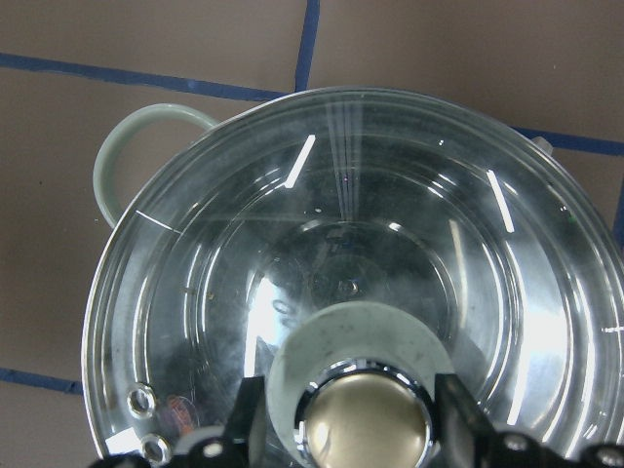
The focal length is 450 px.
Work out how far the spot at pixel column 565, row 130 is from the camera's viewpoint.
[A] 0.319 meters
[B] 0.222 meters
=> A
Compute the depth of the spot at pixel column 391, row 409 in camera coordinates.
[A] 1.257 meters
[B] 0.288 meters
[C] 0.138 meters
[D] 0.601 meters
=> C
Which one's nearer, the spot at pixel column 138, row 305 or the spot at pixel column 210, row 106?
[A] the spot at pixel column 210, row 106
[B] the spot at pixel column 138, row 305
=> B
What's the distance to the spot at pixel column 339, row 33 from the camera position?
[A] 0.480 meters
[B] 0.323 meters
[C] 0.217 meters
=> B
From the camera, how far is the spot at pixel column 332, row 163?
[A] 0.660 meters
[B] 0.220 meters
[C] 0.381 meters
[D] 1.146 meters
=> B
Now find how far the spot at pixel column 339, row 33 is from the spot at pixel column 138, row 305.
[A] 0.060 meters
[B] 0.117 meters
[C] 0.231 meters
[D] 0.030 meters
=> C
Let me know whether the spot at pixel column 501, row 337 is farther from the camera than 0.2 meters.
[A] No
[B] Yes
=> B
